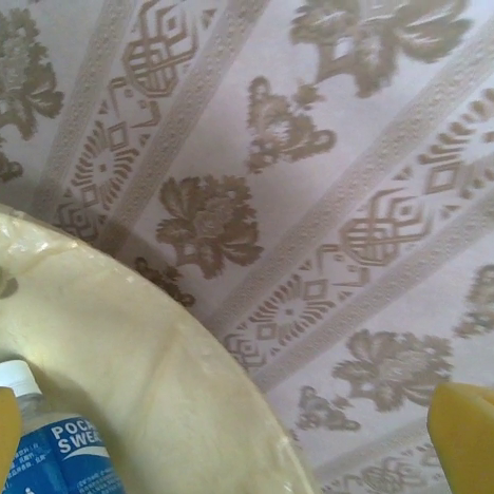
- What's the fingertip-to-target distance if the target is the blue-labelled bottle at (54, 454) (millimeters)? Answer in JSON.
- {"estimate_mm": 132}
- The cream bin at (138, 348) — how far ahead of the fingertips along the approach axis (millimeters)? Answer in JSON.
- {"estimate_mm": 82}
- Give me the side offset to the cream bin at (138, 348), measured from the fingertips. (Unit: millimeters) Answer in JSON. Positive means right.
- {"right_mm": -38}
